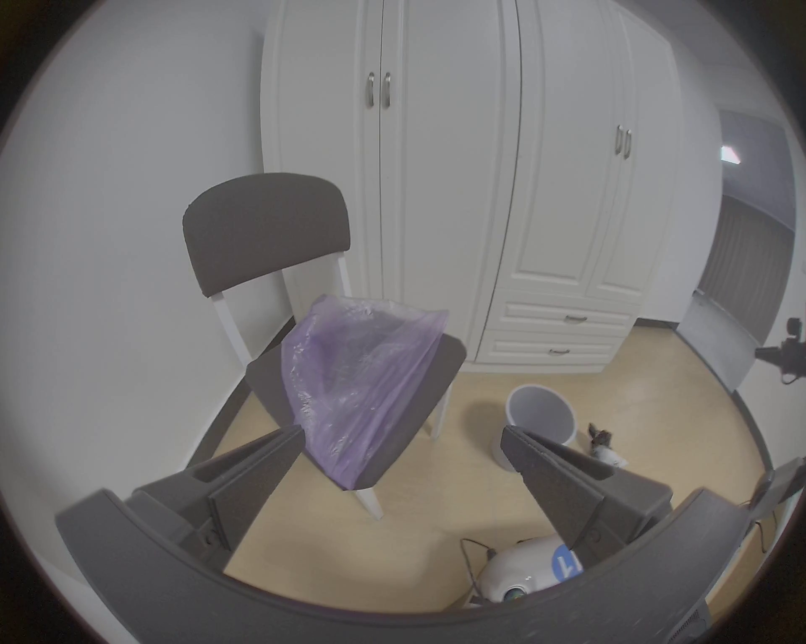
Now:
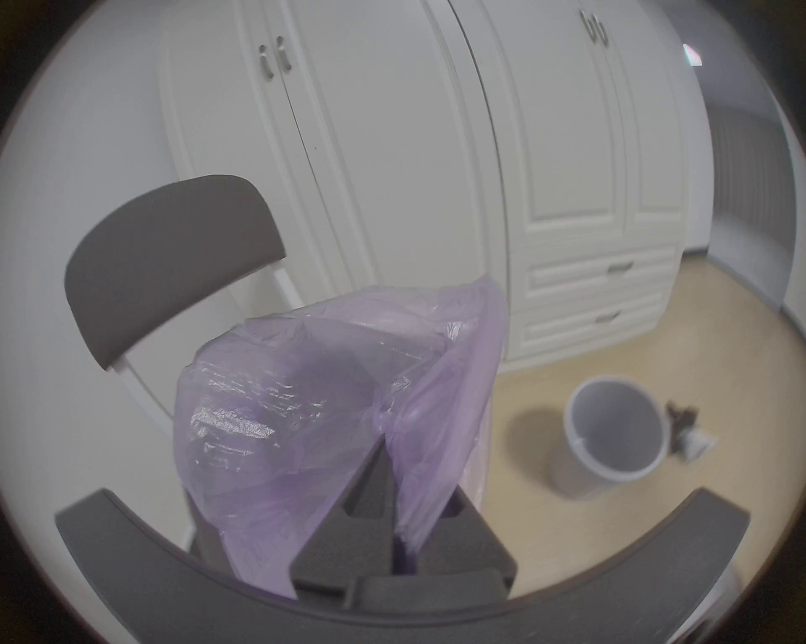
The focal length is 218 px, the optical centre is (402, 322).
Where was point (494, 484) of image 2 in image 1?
[449, 446]
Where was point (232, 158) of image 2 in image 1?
[318, 156]
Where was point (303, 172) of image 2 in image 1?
[372, 191]
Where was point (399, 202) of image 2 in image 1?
[432, 234]
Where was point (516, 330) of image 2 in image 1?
[487, 342]
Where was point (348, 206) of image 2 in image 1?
[397, 226]
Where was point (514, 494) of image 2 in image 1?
[462, 457]
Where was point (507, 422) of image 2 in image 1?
[465, 407]
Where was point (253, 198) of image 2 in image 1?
[340, 204]
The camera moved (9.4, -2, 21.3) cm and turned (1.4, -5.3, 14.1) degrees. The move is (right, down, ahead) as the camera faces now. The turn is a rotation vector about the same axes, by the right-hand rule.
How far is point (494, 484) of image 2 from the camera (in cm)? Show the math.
In image 1: (449, 446)
Lens distortion: too large to triangulate
Depth by eye ≈ 45.3 cm
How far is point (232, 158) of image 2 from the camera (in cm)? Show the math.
In image 1: (318, 156)
Lens distortion: too large to triangulate
Depth by eye ≈ 36.1 cm
